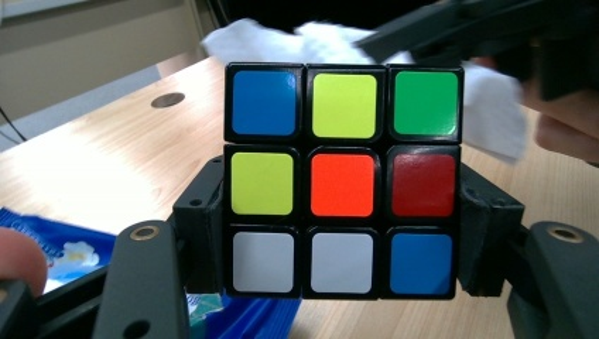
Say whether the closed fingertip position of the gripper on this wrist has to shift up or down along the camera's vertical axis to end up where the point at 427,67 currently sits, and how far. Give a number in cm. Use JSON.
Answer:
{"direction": "up", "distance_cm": 2.9}

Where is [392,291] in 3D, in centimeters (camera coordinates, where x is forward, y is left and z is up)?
(8.3, -2.5, -3.3)

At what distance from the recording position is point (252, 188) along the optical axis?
0.083 m

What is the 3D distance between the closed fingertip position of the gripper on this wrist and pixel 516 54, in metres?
0.107

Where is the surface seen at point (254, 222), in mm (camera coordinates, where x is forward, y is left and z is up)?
(84, 12, -14)

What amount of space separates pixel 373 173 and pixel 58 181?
1.177 feet

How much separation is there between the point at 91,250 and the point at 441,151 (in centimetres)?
22.2

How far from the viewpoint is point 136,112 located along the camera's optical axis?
430 mm

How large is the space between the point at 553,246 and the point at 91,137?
0.454m

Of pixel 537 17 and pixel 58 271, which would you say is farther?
pixel 58 271

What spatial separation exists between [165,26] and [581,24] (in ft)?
6.076

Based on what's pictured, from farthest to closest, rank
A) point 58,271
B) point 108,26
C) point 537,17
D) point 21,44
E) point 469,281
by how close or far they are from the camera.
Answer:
point 108,26 → point 21,44 → point 58,271 → point 537,17 → point 469,281

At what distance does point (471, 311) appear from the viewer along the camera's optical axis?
0.176 m

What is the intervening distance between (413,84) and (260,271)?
0.213ft

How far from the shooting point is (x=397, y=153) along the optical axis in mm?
81

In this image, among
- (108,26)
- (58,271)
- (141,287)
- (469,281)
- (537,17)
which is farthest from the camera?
(108,26)

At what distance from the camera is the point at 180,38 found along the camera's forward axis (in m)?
1.702

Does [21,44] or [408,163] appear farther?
[21,44]

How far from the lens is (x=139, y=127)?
392mm

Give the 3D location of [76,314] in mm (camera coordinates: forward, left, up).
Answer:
(62, 46, -30)

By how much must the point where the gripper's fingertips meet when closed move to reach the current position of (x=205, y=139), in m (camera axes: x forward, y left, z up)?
(0.243, 0.118, 0.037)

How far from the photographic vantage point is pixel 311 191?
8.3 centimetres

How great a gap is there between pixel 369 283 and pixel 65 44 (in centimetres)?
165.9

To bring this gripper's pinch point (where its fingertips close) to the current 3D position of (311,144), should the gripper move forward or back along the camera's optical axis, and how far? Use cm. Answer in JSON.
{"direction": "back", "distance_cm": 2.8}

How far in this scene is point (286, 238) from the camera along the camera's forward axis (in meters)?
0.083

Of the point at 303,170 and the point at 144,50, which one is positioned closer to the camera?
the point at 303,170

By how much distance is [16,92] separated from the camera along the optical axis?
1195 mm
